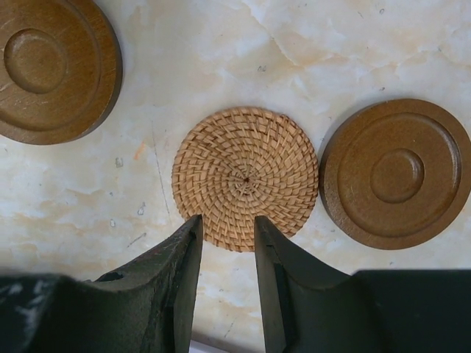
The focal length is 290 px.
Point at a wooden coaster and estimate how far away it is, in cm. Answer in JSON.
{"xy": [396, 163], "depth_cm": 20.5}
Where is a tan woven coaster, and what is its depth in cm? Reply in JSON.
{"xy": [246, 163], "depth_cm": 20.7}
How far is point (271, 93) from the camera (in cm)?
20.2
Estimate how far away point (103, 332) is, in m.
0.042
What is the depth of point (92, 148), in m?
0.207
